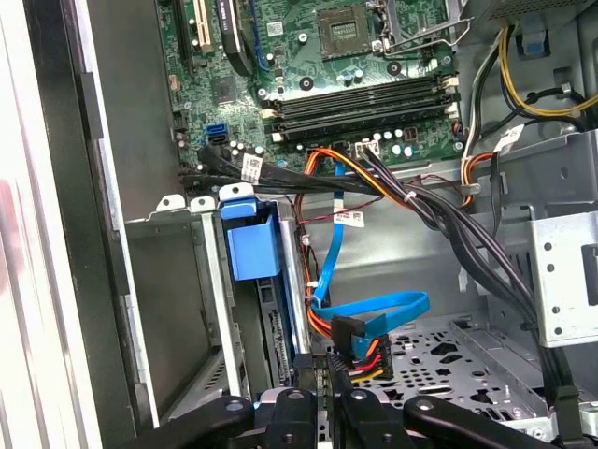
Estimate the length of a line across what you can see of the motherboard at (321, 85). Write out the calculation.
Real span ≈ 24.1 cm
Edge pixels: (169, 85), (457, 85)
Span in pixels = 457 - 169 = 288 px
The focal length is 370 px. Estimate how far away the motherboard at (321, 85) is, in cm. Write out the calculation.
Depth = focal length × real span / span in pixels = 370 × 24.1 / 288 = 31.0 cm
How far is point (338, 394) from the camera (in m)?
0.12
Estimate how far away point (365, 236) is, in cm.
33.9
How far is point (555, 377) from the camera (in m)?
0.19
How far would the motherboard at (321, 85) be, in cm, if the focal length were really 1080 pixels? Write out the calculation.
Depth = focal length × real span / span in pixels = 1080 × 24.1 / 288 = 90.4 cm
